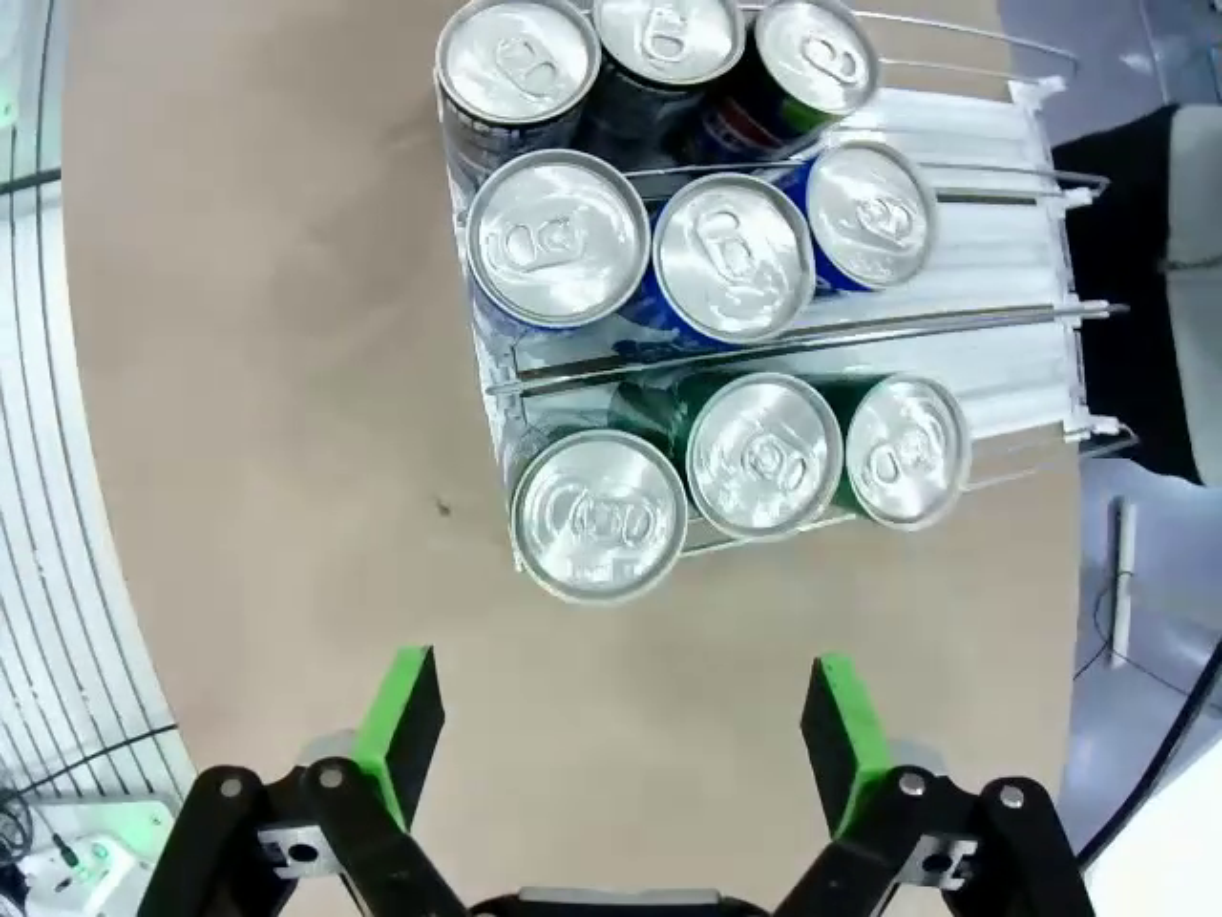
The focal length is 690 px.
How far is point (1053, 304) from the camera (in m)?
0.37
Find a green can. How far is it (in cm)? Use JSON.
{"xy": [753, 440], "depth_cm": 20.2}
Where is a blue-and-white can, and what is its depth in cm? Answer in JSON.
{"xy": [863, 195], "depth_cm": 19.9}
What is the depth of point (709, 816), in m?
0.38
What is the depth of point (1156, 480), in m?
1.53
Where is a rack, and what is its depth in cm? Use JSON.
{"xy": [990, 316], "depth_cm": 36.2}
